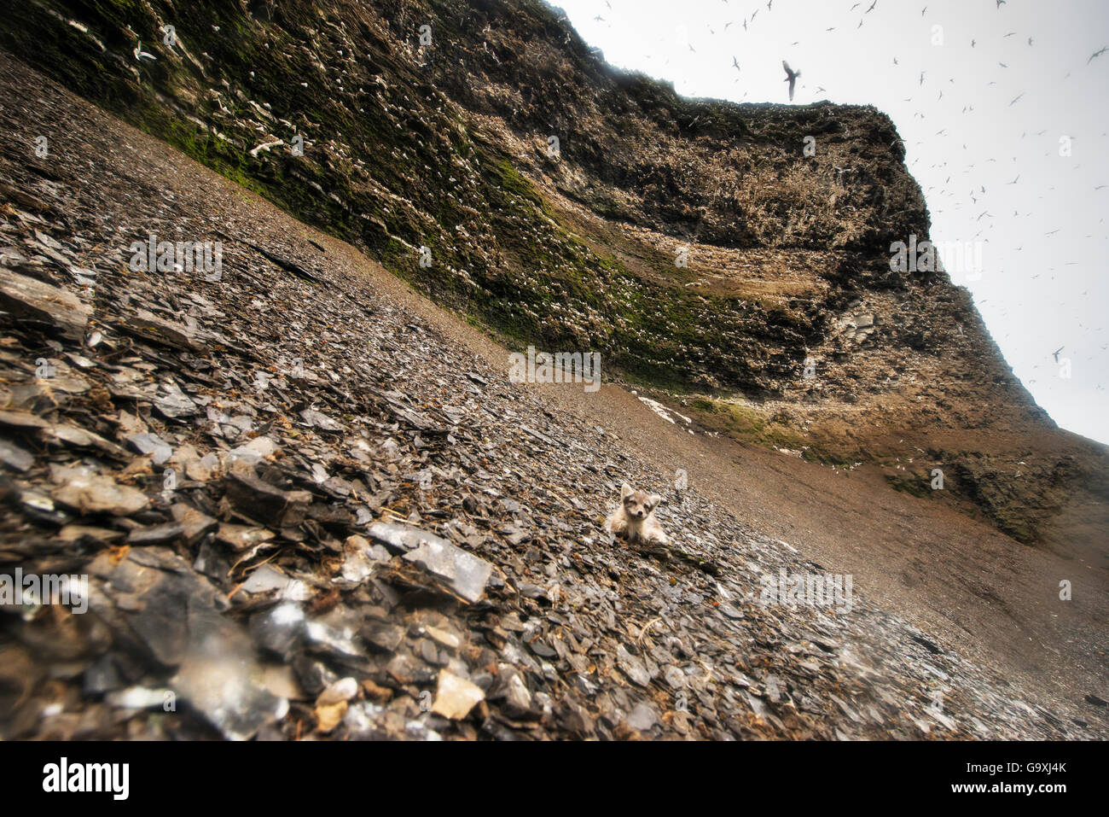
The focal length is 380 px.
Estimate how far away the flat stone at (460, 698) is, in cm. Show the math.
Endpoints: (437, 678), (484, 698)
True span ≈ 28.7 cm
Span in pixels = √((484 - 437)² + (698 - 678)²) = 51 px
Distance from the camera = focal length × true span / span in pixels = 380 × 28.7 / 51 = 213.8 cm
